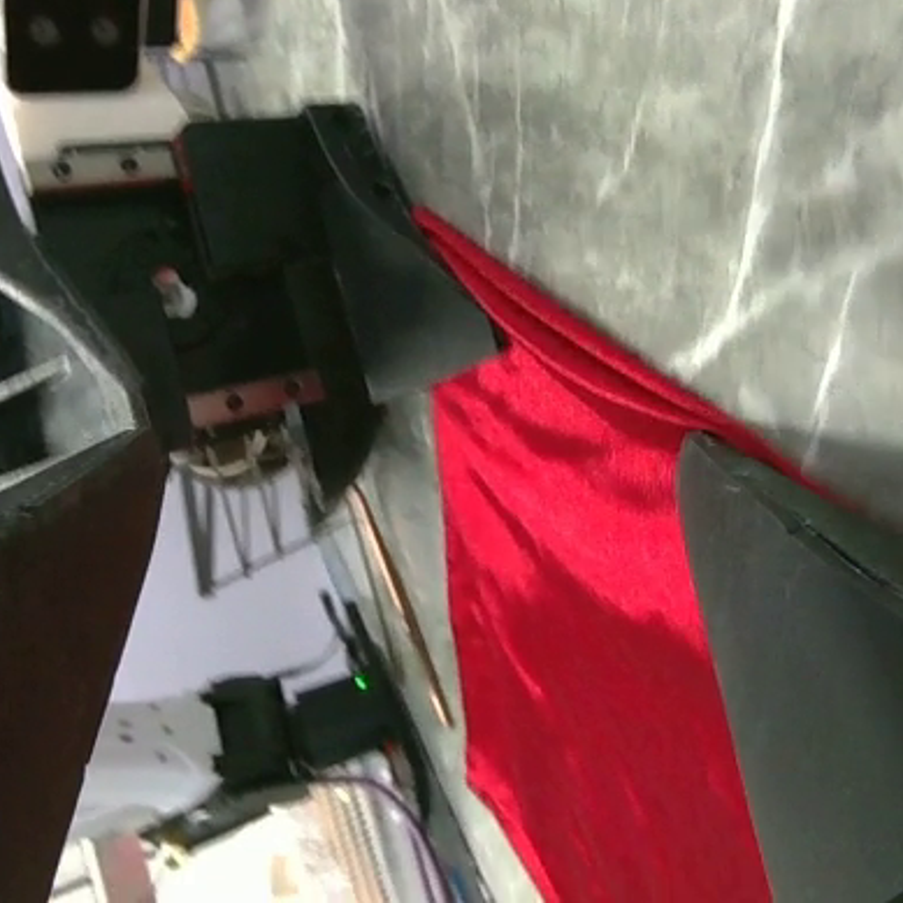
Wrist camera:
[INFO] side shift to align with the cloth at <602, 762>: Right: 5 centimeters.
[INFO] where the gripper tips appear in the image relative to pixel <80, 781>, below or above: Above.
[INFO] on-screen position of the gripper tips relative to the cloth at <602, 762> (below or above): Above.
